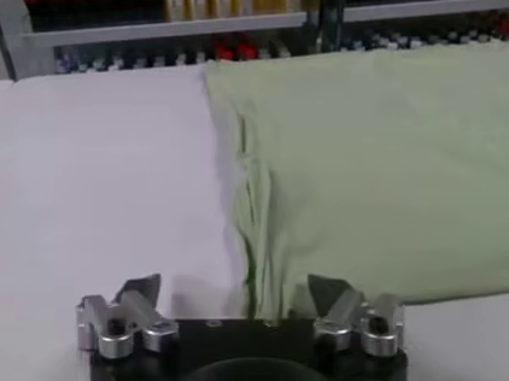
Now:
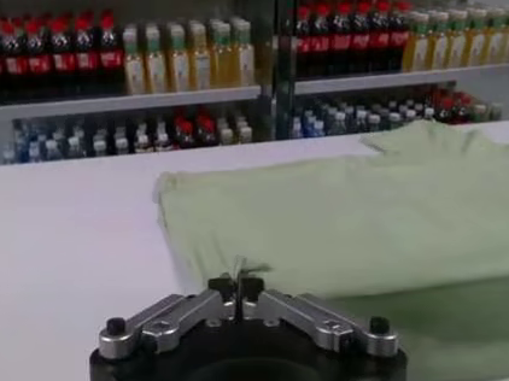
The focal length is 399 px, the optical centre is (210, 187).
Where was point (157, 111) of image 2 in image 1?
[197, 40]
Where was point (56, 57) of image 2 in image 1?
out of view
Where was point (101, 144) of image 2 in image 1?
hidden
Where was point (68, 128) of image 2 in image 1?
[108, 57]
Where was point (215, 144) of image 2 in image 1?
hidden
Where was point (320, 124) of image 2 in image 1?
hidden
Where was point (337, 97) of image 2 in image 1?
[390, 26]
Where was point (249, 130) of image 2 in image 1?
hidden
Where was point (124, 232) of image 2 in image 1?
[158, 134]
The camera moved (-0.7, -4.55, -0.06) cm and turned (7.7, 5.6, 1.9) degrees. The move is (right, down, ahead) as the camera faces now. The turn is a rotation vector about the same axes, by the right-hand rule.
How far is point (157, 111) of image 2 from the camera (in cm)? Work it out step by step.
In image 1: (197, 40)
Lens distortion: small
Corrected for the turn = (197, 40) rotated by (-7.7, -5.6, -1.9) degrees = (155, 99)
Disparity in y = 99 - 111 = -12 px
Pixels from centre = 99 - 187 = -88 px
Depth = (focal length * move down - pixels from centre * move ahead) / disparity = (399 * (-4.55) - (-88) * (-0.06)) / (-12) = (-1815.45 - 5.28) / (-12) = -1820.73 / (-12) = 151.7 cm
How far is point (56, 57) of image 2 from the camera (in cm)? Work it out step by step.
In image 1: out of view, so can't triangulate
Estimated depth ≈ 119.3 cm
